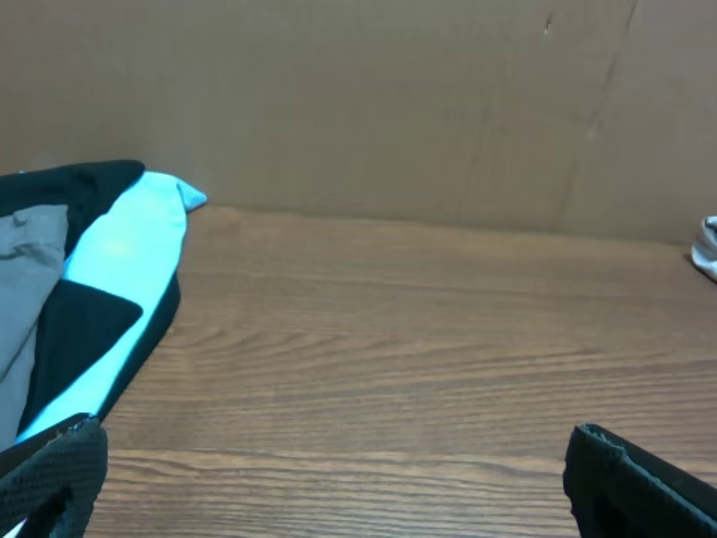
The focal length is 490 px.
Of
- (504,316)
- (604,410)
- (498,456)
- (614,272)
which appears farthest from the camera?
(614,272)

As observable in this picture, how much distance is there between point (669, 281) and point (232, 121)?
557 millimetres

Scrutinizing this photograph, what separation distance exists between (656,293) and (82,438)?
0.617 meters

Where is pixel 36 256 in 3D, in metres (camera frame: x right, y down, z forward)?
(-0.254, -0.010, 0.370)

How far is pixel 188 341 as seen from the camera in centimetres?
37.6

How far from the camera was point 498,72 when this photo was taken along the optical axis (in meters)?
0.571

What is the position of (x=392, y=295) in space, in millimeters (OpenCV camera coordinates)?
(32, 26, 478)

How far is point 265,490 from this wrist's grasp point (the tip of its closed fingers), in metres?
0.206

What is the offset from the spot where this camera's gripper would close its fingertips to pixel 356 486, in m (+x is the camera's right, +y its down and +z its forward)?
(0.003, 0.094, 0.190)

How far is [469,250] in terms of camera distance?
59.5 cm

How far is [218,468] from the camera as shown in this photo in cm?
28.1

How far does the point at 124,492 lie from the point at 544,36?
59.5 cm

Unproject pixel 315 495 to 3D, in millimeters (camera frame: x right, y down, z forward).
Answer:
(-25, 129, 275)

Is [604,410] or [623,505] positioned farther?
[604,410]

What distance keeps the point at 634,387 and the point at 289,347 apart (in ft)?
0.936

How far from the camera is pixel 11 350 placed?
0.280 m

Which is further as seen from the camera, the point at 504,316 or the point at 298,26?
the point at 298,26

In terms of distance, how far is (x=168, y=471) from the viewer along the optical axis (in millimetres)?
274

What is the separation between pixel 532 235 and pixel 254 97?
1.317ft

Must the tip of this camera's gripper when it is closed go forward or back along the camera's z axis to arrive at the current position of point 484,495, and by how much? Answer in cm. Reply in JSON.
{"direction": "forward", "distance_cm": 19.8}

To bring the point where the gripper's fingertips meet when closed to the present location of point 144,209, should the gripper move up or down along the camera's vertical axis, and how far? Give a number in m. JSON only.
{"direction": "up", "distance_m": 0.095}

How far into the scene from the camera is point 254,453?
29.4 cm

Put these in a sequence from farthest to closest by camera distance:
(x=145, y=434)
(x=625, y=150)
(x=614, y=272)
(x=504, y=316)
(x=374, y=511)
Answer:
(x=625, y=150), (x=614, y=272), (x=504, y=316), (x=145, y=434), (x=374, y=511)

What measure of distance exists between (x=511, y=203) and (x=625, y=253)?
0.163 metres

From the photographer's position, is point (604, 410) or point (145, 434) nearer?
point (145, 434)

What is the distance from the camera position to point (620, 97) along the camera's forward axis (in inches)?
23.97

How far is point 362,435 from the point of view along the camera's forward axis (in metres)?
0.319
